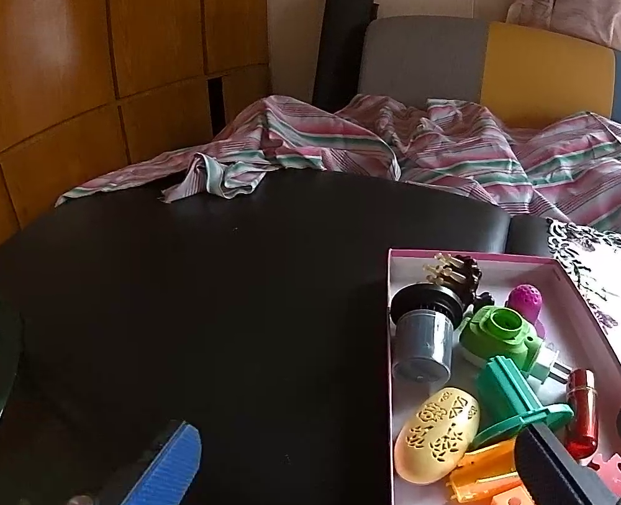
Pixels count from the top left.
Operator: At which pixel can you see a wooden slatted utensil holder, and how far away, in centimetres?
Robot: not in this picture
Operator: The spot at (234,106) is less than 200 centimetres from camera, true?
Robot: yes
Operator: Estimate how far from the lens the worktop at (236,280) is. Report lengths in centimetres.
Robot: 41.5 centimetres
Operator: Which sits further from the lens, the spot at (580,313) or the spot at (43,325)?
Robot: the spot at (43,325)
